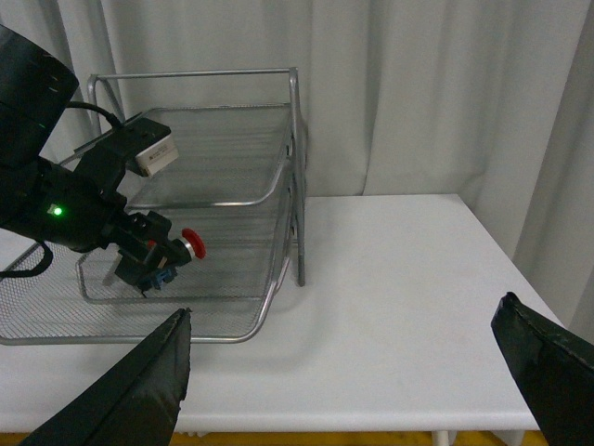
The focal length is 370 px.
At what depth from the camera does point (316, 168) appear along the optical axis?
2.269 feet

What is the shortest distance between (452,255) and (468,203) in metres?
0.202

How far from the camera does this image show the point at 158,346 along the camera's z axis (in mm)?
85

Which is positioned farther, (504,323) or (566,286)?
(566,286)

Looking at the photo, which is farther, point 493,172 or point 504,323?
point 493,172

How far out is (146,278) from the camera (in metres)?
0.330

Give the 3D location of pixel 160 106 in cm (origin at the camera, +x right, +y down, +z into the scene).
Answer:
(-23.3, -20.6, 62.5)

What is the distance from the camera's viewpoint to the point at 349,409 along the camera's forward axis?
355 millimetres

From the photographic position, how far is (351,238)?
60.6 cm

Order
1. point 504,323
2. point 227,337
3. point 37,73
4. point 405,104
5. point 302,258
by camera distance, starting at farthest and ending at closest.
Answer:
point 405,104 > point 302,258 > point 227,337 > point 37,73 > point 504,323

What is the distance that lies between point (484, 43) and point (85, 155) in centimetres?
59.5

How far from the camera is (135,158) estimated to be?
0.925ft

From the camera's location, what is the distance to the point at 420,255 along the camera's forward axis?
1.855 ft

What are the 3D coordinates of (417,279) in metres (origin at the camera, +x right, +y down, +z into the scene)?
(0.168, 0.073, 0.519)

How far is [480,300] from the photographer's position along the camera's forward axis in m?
0.480

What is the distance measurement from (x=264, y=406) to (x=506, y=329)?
317mm

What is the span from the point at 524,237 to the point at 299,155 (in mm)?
527

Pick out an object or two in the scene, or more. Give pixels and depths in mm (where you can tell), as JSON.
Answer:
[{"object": "rack", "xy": [200, 73]}, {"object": "button", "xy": [194, 242], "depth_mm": 376}]
